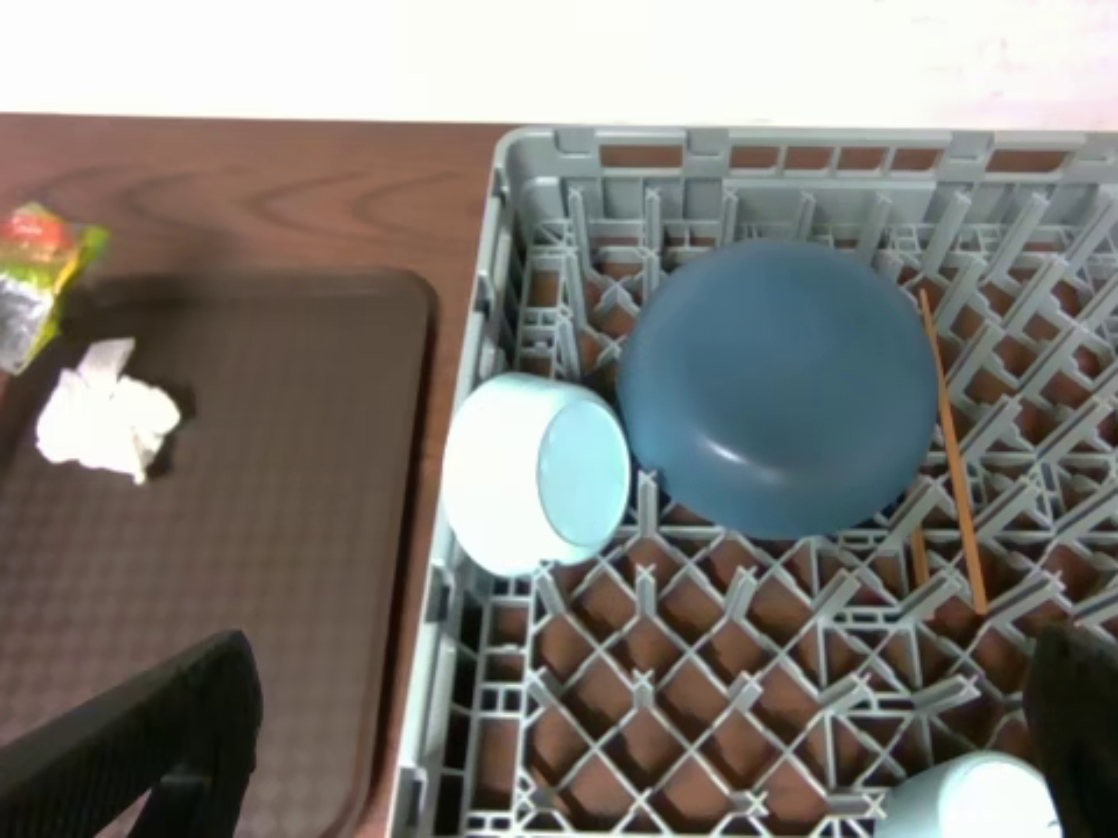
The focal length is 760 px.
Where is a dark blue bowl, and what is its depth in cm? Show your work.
Position in the image: (776, 368)
Opposite edges: (618, 389), (937, 389)
Size in the image = 937 - 618 = 319 px
Actual size ≈ 18.7 cm
Distance from the camera = focal length * actual size / size in the image = 760 * 18.7 / 319 = 44.6 cm
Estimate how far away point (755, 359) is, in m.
0.435
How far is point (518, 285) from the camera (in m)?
0.561
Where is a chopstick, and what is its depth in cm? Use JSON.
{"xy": [972, 559], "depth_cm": 46.1}
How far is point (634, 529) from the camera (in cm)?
48.5
